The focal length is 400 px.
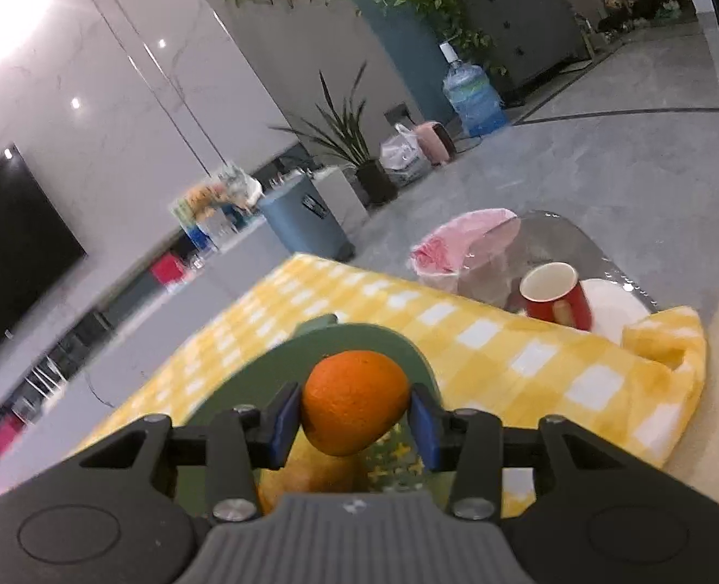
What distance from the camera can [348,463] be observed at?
8.31 inches

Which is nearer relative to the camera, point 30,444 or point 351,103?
point 30,444

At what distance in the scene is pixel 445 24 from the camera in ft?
6.894

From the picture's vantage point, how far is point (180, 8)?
157.3 cm

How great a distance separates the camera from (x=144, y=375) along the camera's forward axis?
1.633 m

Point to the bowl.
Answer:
(362, 340)

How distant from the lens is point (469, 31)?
81.36 inches

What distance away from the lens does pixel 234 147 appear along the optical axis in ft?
6.212

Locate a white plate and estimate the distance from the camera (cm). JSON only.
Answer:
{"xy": [614, 305], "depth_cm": 50.9}

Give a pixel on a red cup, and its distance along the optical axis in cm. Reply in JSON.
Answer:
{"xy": [557, 295], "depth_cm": 48.3}

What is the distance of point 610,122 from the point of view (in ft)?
4.702

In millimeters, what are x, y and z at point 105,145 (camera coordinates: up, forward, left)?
(699, 1582, 1209)

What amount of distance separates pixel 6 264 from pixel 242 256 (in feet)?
3.960

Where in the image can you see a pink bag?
(460,251)

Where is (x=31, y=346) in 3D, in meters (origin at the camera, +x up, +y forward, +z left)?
(-0.274, 1.566, 1.662)

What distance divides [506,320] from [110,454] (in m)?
0.286

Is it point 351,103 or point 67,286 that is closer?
point 67,286

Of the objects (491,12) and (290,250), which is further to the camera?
(491,12)

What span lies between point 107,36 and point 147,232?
1.069 meters

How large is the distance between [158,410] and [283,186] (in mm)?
1286

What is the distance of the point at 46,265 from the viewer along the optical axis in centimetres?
149.2
